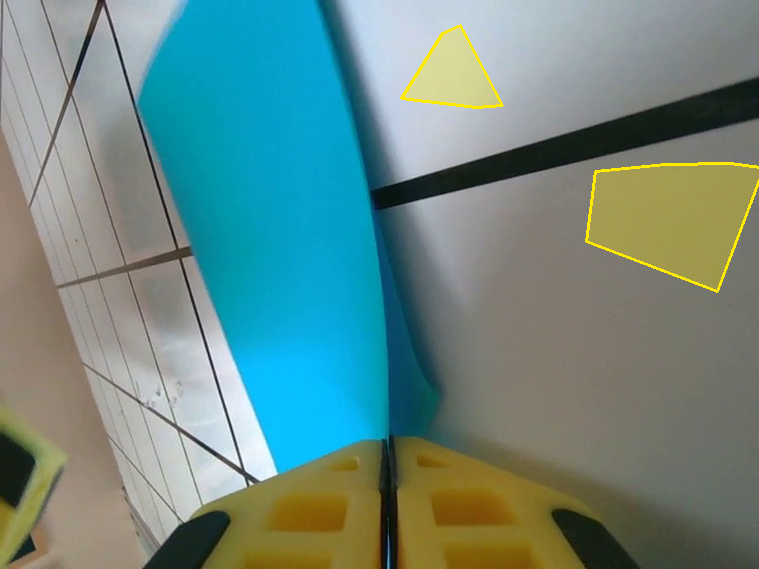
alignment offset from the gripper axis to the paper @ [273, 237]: 3.0 centimeters to the left, 3.0 centimeters up
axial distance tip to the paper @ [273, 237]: 4.7 centimeters
